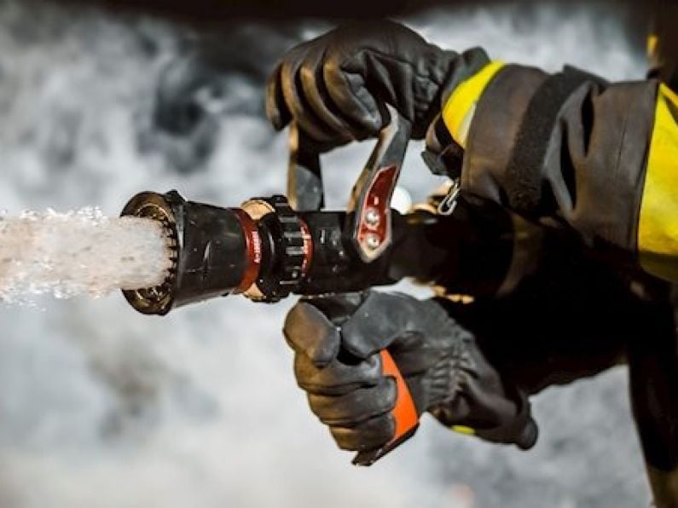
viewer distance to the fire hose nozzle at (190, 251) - 1.1 metres
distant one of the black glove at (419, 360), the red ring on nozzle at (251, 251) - the black glove
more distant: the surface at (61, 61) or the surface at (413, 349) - the surface at (61, 61)
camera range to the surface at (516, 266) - 1.5 metres
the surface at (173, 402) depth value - 2.0 metres
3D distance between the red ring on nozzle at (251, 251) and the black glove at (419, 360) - 0.3 metres
